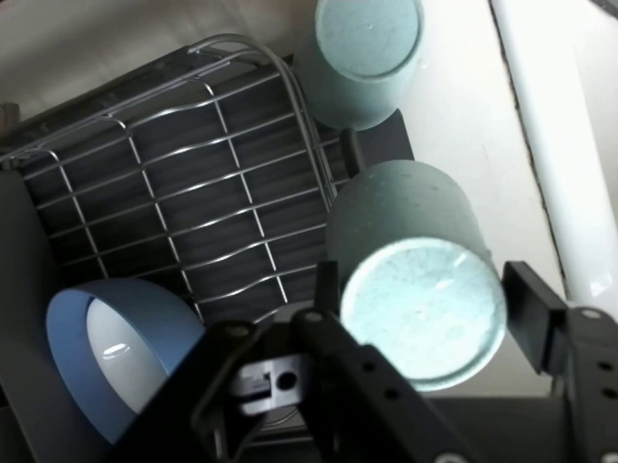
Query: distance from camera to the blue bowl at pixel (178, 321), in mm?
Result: The depth is 375 millimeters.
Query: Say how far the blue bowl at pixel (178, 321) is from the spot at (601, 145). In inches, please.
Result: My estimate is 18.7 inches.
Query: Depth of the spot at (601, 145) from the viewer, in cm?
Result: Somewhere near 50.5 centimeters.
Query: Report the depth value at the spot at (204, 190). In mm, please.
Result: The spot at (204, 190) sits about 415 millimeters away.
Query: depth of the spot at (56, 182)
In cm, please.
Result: Estimated at 46.5 centimeters.
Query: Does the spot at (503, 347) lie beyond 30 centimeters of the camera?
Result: yes
